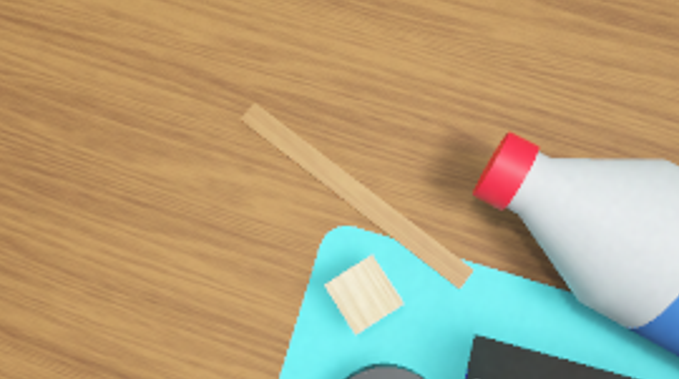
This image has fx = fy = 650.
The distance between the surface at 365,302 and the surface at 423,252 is 4.0 cm.
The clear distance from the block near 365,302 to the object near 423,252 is 1.3 cm.
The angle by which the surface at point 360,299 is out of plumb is 90 deg.
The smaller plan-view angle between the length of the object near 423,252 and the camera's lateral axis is 38 deg.
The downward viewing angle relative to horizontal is 80 deg.
